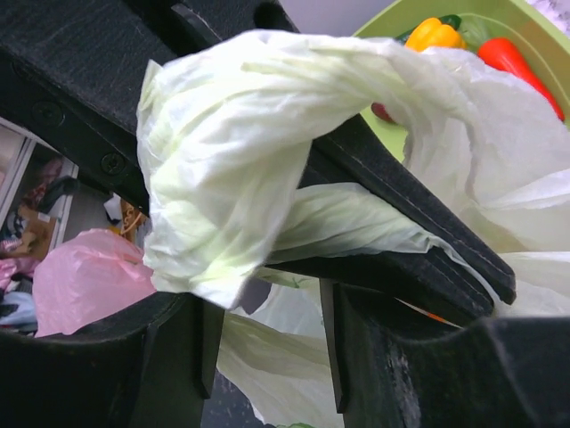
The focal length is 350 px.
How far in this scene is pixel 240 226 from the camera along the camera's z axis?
65 millimetres

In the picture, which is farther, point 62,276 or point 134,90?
point 62,276

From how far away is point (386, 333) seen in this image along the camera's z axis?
0.210 ft

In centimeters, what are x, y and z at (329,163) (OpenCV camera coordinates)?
(0.9, -1.1, 7.5)

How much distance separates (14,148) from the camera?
200.6cm

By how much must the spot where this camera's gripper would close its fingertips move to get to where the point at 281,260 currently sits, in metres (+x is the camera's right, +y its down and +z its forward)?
(0.005, -0.009, -0.068)

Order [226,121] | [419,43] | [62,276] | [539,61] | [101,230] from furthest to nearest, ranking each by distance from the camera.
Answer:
[101,230], [62,276], [419,43], [539,61], [226,121]

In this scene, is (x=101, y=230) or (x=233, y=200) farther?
(x=101, y=230)

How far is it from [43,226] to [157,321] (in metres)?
2.22

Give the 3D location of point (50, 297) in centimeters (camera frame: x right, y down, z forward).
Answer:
(-43.8, 15.0, 63.9)

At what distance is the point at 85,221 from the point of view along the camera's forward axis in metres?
2.09

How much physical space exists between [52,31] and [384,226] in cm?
7.3

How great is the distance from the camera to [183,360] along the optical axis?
88 millimetres

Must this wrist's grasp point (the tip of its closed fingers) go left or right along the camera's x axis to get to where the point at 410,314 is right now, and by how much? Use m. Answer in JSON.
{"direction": "right", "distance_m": 0.035}

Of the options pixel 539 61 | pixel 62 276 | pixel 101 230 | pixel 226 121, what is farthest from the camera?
pixel 101 230

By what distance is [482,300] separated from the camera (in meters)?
0.07

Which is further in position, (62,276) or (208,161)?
(62,276)

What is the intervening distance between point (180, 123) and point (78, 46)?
24 mm

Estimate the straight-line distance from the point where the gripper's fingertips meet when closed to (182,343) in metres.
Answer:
0.07

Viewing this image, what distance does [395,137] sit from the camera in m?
0.53

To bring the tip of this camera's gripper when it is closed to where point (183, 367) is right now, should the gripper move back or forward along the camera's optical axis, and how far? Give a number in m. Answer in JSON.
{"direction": "back", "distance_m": 0.061}

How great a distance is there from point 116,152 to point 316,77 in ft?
0.19

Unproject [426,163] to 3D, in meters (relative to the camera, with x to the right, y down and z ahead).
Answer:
(0.039, -0.015, 0.099)

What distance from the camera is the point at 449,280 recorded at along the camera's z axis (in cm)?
7.4

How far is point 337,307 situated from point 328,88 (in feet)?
0.22

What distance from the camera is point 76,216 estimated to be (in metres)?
2.06

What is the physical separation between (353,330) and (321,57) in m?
0.06
